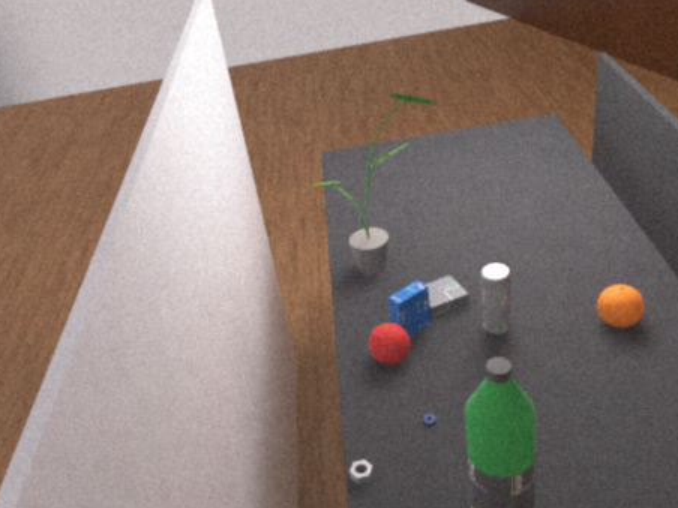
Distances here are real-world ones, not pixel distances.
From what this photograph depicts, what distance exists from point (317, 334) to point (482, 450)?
1825mm

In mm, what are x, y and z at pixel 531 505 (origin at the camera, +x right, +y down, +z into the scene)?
(266, 348, 1015)

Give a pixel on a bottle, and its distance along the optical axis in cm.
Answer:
(501, 457), 93.4 cm

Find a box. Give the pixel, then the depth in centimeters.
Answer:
[411,307], 141.1 centimeters

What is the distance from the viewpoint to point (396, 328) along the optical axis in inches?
53.60

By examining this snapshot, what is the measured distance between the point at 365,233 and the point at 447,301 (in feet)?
0.87

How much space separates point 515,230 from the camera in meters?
1.70

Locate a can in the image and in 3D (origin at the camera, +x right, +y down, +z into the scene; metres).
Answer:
(497, 298), at (0.290, 0.083, 1.359)

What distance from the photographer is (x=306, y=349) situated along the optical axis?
2.68 m

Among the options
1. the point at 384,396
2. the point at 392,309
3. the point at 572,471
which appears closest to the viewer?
the point at 572,471

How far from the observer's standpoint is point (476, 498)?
1.01 meters

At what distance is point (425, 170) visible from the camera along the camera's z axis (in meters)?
1.99

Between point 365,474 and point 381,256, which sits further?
point 381,256

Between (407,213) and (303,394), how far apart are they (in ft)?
3.06

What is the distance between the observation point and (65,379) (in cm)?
69.0

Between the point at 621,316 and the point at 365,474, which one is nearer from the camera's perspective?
the point at 365,474

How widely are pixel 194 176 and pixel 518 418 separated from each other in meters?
0.79

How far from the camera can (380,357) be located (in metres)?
1.35

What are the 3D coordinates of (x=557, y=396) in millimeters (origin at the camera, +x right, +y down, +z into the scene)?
(372, 243, 1262)

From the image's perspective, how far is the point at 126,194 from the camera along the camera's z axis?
0.99 m
